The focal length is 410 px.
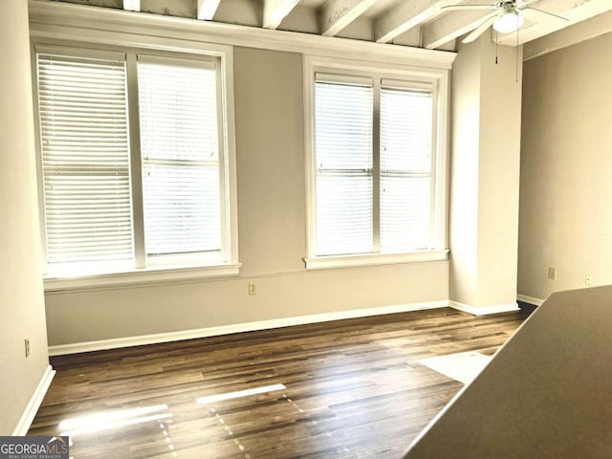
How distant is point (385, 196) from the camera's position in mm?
4480

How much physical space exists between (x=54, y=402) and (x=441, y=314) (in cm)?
358

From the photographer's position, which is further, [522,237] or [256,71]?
[522,237]

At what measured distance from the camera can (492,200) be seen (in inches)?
172

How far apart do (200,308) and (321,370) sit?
53.9 inches

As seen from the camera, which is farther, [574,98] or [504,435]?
[574,98]

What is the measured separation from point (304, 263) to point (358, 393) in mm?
1660

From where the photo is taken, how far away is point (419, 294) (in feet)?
15.3

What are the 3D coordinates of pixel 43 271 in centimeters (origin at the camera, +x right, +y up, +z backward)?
(-212, -34, -333)

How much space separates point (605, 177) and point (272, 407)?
3.87m

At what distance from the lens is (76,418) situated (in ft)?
7.89

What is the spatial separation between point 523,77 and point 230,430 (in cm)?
486

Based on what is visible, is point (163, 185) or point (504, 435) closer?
point (504, 435)

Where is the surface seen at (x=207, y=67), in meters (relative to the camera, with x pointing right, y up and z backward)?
(-0.90, 1.47, -3.73)

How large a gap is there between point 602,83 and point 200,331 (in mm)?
4545

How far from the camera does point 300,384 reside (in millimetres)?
2803

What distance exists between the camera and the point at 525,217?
4.91 meters

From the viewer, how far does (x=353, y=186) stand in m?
4.33

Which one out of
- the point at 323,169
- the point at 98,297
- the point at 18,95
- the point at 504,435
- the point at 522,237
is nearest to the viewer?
the point at 504,435

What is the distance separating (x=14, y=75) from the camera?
2.46 meters

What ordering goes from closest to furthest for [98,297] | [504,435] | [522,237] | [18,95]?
[504,435] → [18,95] → [98,297] → [522,237]

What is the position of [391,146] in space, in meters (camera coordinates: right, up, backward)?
(0.93, 0.89, -4.46)

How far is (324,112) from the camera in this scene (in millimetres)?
4148
